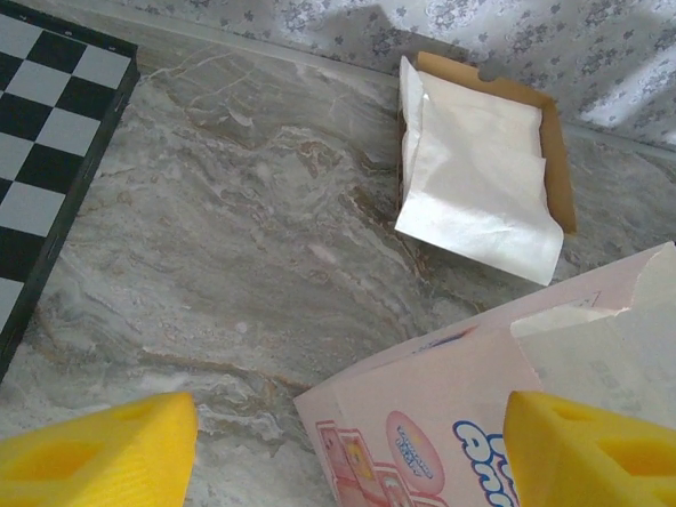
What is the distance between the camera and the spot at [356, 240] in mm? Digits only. 494
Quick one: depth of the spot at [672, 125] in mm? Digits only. 724
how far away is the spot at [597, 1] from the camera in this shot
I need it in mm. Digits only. 521
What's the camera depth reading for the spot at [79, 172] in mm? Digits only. 385
